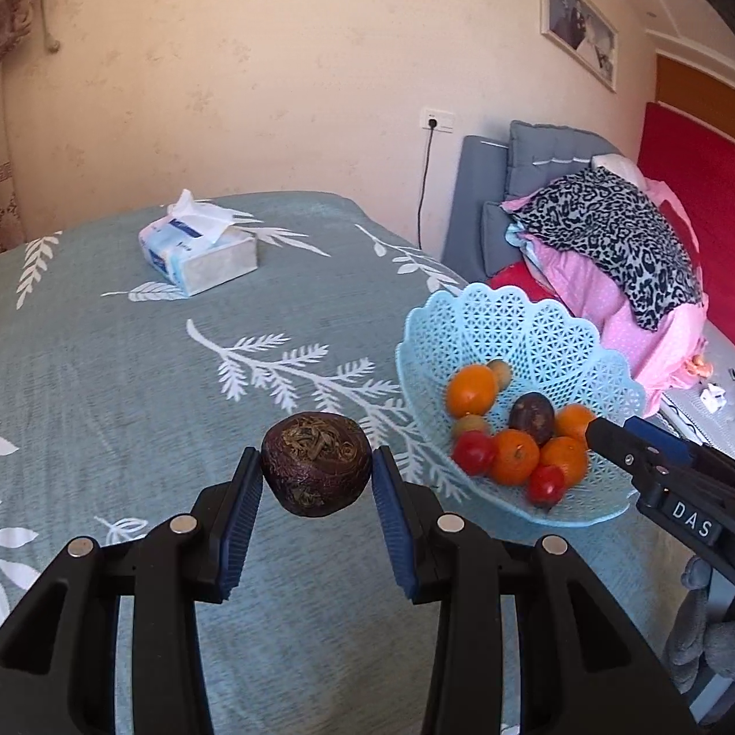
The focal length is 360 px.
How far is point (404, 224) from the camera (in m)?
1.402
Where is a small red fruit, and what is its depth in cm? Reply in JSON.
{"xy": [476, 449], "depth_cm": 19.0}
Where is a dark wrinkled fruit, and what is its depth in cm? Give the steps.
Location: (315, 457)
Endpoints: (269, 486), (366, 437)
Span in the image = √((366 - 269)² + (486 - 437)²) = 109 px
Physical span ≈ 3.6 cm
Depth = focal length × physical span / span in the image = 360 × 3.6 / 109 = 11.9 cm
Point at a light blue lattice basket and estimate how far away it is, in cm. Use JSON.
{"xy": [556, 355], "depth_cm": 26.7}
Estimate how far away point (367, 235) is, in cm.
47.6
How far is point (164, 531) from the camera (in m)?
0.073
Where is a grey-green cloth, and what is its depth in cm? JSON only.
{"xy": [75, 399], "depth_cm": 23.8}
